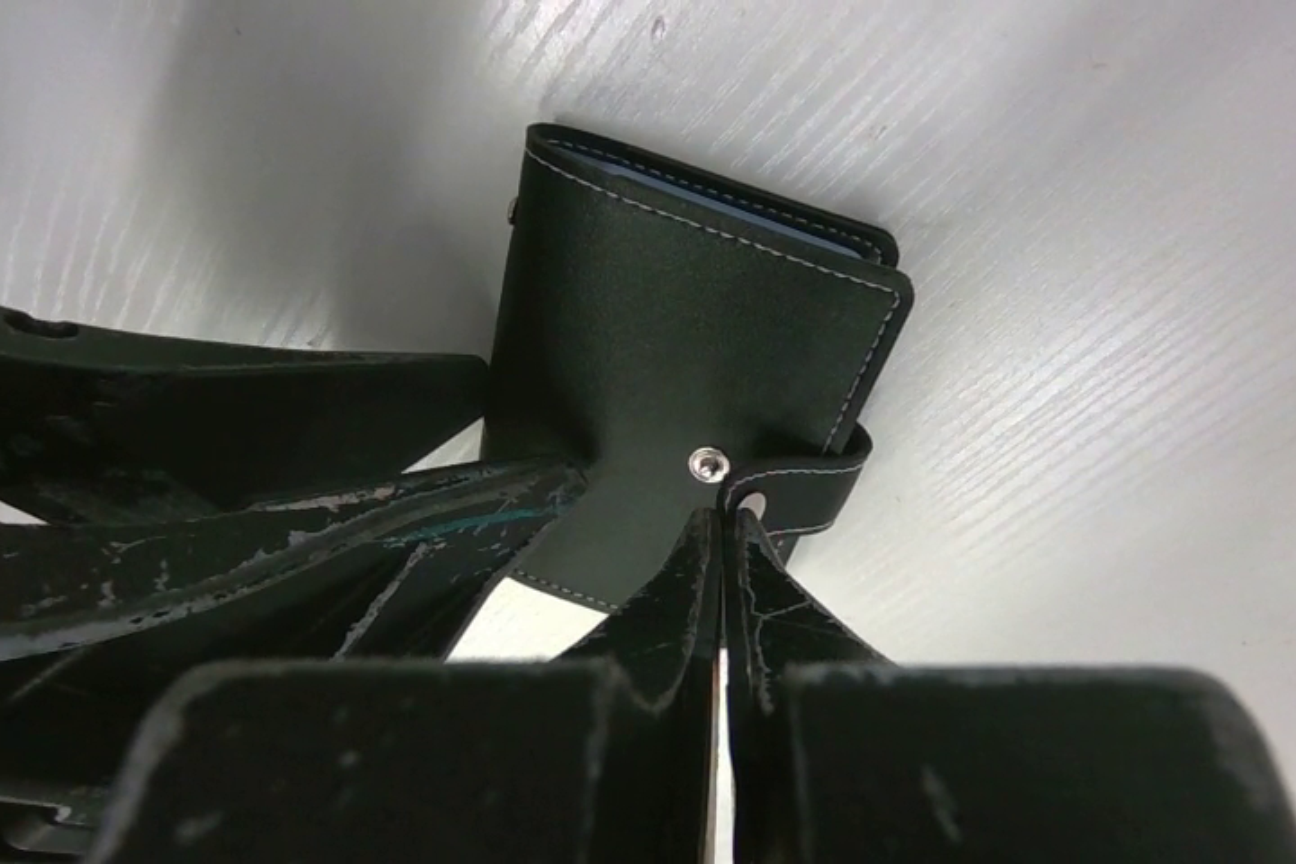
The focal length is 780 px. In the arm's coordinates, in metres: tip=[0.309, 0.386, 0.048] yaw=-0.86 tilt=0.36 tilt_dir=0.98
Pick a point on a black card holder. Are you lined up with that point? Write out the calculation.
Black card holder: at (704, 301)
Going straight down, the gripper lands at: (731, 469)
Error right in the picture ≈ -0.005 m
Error up in the picture ≈ 0.039 m
Picture right, in the arm's axes = (cos(yaw), sin(yaw)) = (cos(-0.86), sin(-0.86)) = (0.652, -0.758)
Picture up, in the arm's axes = (-sin(yaw), cos(yaw)) = (0.758, 0.652)
Move = error right × picture right + error up × picture up = -0.005 × (0.652, -0.758) + 0.039 × (0.758, 0.652) = (0.026, 0.029) m
Goal = tip + move = (0.309, 0.386) + (0.026, 0.029) = (0.335, 0.415) m
Distance to move = √(0.026² + 0.029²) = 0.039 m
Lined up (within 0.02 m)? 0.039 ≥ 0.02, so no
